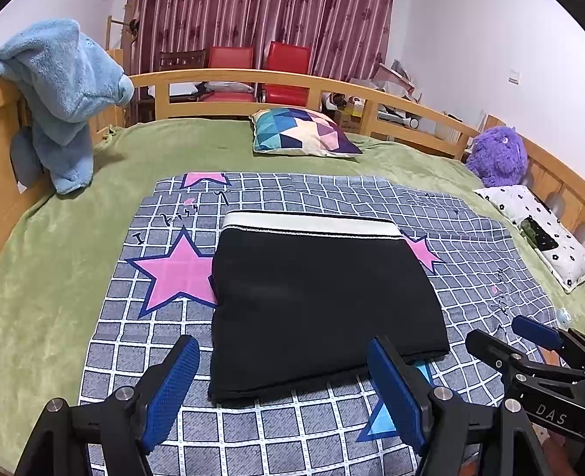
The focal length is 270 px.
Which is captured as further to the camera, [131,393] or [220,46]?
[220,46]

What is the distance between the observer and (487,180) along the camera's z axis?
1.137 meters

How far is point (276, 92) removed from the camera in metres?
1.752

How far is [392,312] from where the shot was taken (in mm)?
332

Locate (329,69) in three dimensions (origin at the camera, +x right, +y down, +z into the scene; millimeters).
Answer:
(356, -1583, 2131)

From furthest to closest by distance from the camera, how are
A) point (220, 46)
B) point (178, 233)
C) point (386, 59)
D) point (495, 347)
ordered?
point (386, 59) > point (220, 46) > point (178, 233) > point (495, 347)

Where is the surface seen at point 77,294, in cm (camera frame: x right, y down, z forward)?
(-32.5, 7.5, 30.2)

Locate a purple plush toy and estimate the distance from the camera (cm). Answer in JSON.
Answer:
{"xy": [499, 156], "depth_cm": 103.9}

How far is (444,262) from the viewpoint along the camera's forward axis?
20.24 inches

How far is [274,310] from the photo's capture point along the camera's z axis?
306 mm

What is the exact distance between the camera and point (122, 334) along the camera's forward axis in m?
0.269

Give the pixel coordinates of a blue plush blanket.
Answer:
(62,93)

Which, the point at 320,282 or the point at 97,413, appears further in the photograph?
the point at 320,282

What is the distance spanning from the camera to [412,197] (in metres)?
0.728

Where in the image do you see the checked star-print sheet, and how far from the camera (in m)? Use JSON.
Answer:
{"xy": [245, 437], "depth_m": 0.207}

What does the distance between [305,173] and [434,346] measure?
1.842 feet

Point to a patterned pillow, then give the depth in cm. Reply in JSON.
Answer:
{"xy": [305, 134], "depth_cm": 83.3}

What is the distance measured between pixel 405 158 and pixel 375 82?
142.1 centimetres

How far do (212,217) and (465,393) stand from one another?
0.512 metres

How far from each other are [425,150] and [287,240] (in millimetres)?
1272

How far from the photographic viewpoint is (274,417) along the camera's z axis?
0.751 ft

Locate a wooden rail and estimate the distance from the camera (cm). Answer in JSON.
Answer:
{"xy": [245, 78], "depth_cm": 93.9}
